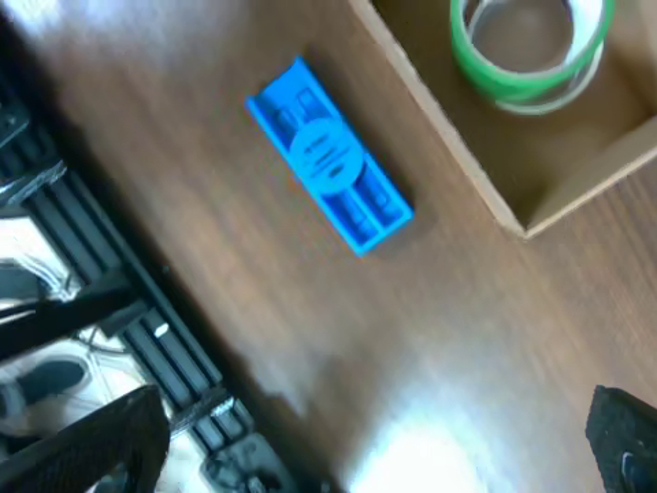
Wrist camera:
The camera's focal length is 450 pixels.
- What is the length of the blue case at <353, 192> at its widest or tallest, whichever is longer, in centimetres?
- about 14.2 centimetres
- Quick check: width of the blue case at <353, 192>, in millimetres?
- about 51 millimetres
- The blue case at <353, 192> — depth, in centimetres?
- about 32.5 centimetres
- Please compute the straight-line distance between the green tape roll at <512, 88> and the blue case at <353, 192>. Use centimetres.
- about 12.9 centimetres
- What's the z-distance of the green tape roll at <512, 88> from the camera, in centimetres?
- about 29.2 centimetres
